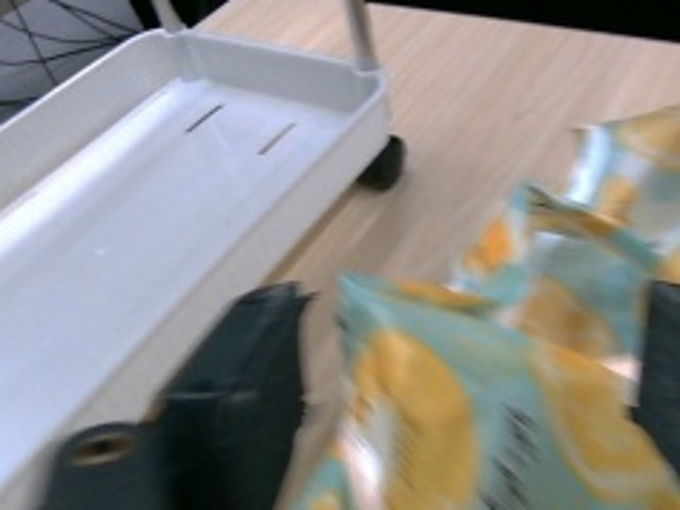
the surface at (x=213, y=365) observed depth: 7.7 centimetres.
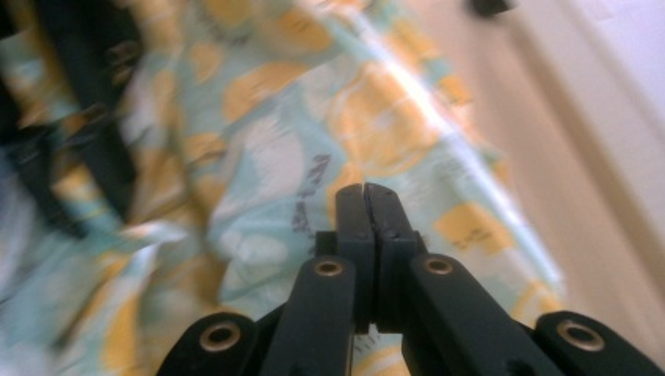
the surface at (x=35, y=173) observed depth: 11.4 centimetres.
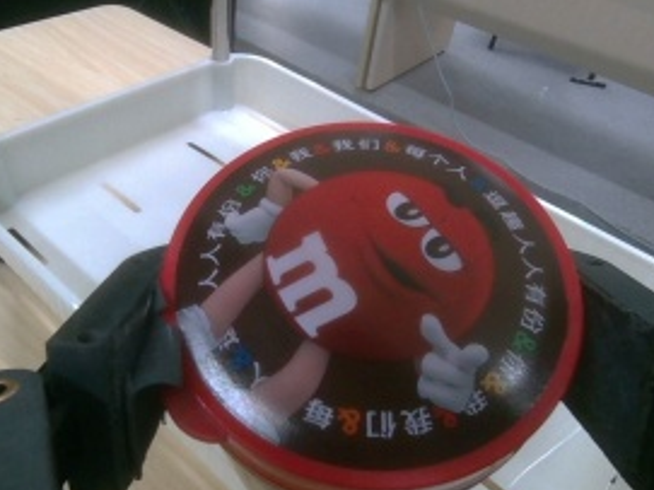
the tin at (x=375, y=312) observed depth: 7.9 centimetres.
